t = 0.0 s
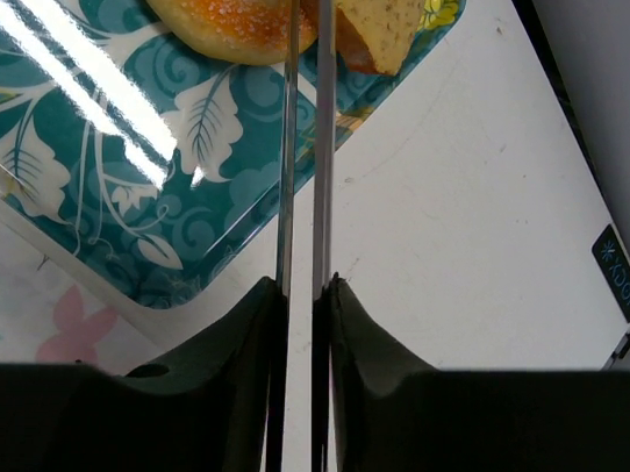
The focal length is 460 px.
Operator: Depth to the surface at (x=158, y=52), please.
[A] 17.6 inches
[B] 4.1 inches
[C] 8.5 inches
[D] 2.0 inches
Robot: C
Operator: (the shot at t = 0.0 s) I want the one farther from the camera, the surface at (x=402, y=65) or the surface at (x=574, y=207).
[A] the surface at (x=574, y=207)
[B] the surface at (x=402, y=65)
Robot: A
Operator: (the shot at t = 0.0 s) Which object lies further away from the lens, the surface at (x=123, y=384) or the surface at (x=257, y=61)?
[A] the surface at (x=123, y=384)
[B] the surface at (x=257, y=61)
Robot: B
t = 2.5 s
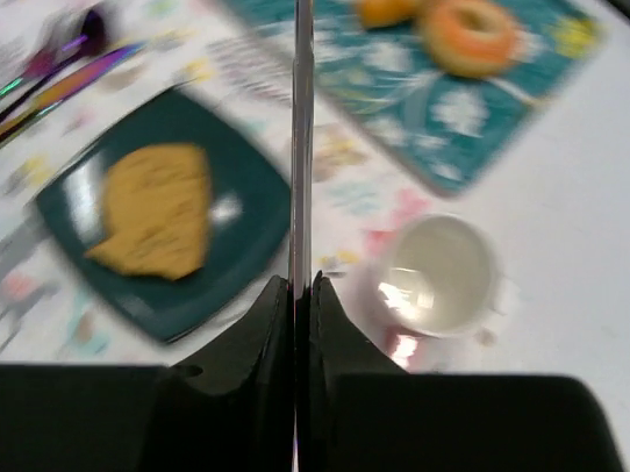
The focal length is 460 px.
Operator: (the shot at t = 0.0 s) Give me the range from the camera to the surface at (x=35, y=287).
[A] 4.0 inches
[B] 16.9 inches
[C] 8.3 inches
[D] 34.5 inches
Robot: C
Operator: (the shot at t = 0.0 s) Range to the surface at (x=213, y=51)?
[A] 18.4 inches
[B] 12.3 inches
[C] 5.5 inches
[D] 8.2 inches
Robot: D
